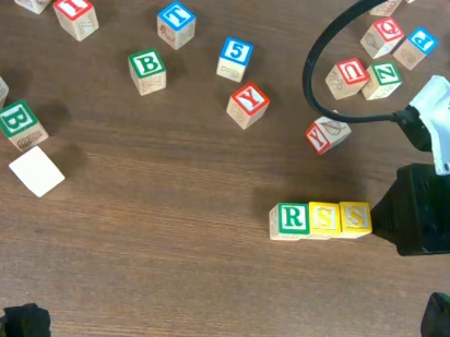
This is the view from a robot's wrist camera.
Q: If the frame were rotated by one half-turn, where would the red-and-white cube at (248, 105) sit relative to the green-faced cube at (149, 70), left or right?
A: left
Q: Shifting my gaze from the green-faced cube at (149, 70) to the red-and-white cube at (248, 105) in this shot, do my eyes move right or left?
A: right
